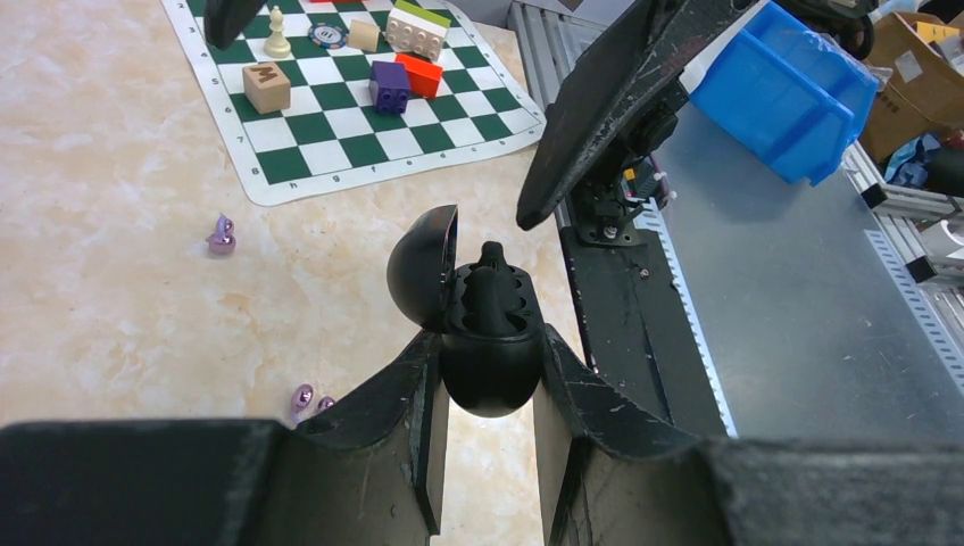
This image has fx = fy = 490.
Q1. Is the width of the blue bin near (784, 91) above 9.8 cm?
A1. Yes

